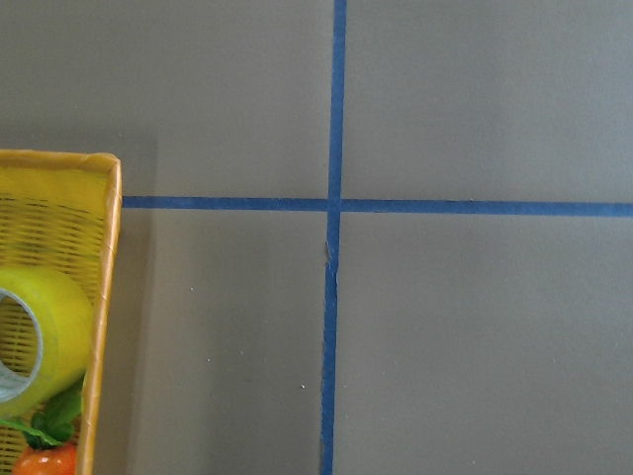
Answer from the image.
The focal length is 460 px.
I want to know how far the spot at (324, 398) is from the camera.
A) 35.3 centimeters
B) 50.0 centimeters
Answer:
A
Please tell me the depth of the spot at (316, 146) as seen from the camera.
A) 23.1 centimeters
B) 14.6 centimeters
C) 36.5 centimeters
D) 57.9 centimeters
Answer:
C
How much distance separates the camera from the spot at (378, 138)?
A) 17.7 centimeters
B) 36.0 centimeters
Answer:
B
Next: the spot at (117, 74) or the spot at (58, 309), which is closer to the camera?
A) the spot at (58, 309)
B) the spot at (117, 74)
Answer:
A
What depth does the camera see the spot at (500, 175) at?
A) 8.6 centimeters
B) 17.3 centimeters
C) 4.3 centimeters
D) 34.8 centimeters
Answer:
D
